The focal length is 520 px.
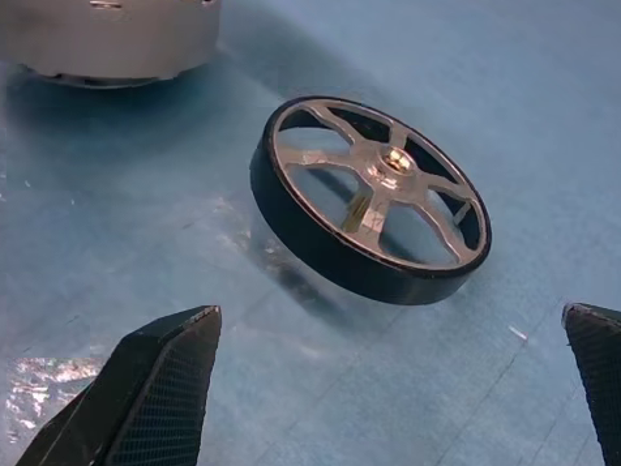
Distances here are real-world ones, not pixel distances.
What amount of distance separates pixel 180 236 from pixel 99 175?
4.0cm

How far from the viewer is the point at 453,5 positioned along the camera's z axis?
33.8 centimetres

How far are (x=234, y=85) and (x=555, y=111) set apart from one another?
0.180 m

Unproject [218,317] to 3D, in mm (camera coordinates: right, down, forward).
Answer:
(-18, 17, 103)

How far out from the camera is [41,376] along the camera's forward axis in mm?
143

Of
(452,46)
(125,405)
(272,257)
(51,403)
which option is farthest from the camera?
(452,46)

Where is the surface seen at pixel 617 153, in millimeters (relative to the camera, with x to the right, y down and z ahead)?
(169, -44, 274)

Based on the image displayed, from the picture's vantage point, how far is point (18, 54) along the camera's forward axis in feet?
0.563

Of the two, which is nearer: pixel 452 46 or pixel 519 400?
pixel 519 400

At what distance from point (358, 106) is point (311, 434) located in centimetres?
12.2

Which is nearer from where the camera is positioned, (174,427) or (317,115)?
(174,427)

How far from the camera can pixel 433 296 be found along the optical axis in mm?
159

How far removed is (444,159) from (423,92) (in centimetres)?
7.9

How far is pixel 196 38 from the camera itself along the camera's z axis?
19.6 centimetres

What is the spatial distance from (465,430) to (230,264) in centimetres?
9.3

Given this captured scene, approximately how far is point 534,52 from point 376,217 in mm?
236

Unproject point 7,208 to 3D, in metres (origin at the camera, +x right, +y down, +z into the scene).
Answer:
(-0.100, -0.008, 0.173)

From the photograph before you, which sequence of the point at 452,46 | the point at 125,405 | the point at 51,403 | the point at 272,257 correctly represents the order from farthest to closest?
the point at 452,46 → the point at 272,257 → the point at 51,403 → the point at 125,405

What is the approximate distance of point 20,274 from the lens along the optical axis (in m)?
0.160

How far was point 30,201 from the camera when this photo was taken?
6.97 inches

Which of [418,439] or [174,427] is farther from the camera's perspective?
[418,439]

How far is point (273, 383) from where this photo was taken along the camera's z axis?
0.502ft

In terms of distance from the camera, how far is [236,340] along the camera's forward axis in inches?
6.27
